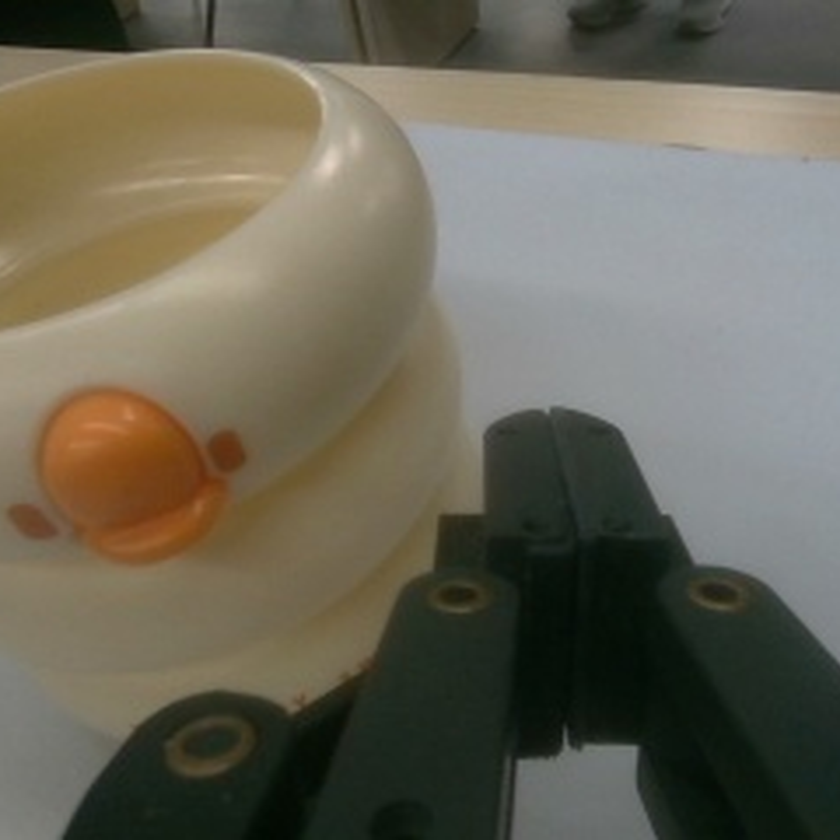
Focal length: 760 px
Query: To grasp the orange beak-like knob, what opening width is needed (mm)? Answer in JSON.
Result: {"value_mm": 18}
Query: Camera distance of the orange beak-like knob (mm)? Answer in JSON.
Result: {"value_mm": 72}
